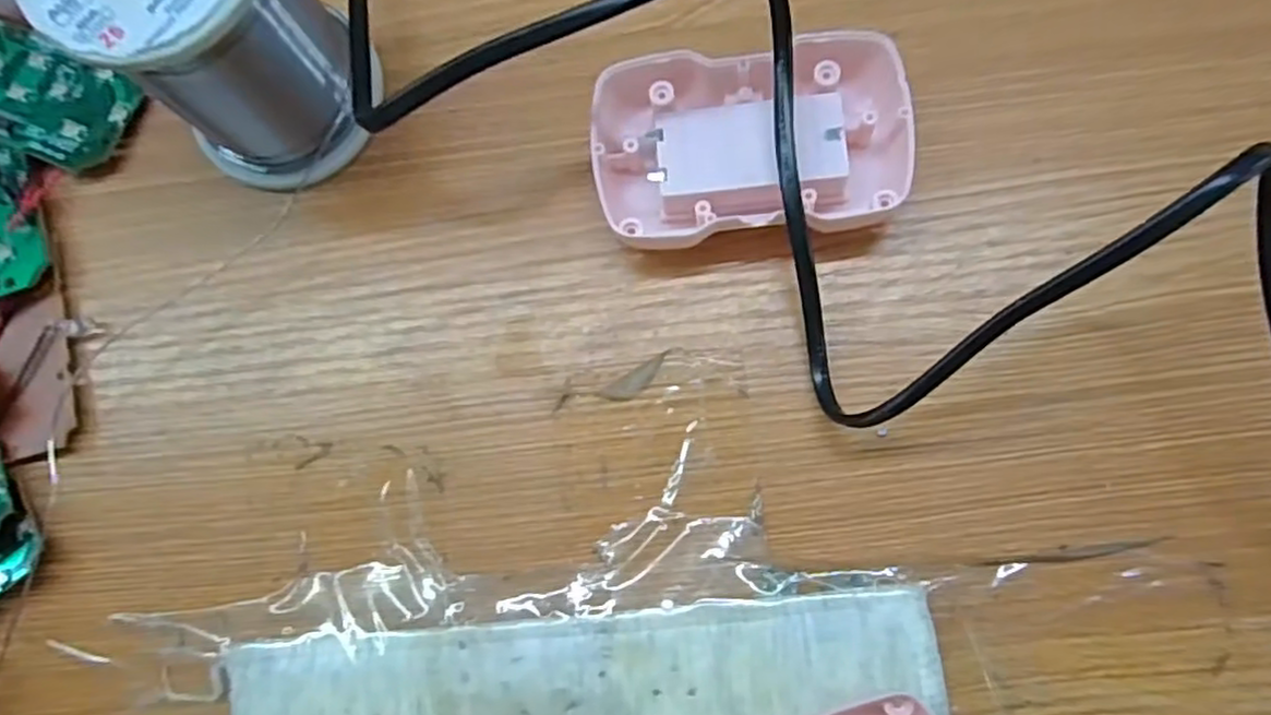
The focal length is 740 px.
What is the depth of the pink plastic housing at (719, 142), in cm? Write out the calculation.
Opposite edges: (590, 161), (916, 128)
Real span: about 9.5 cm
Apparent span = sqrt((916 - 590)^2 + (161 - 128)^2) = 328 px
Distance from the camera = focal length * real span / apparent span = 740 * 9.5 / 328 = 21.4 cm
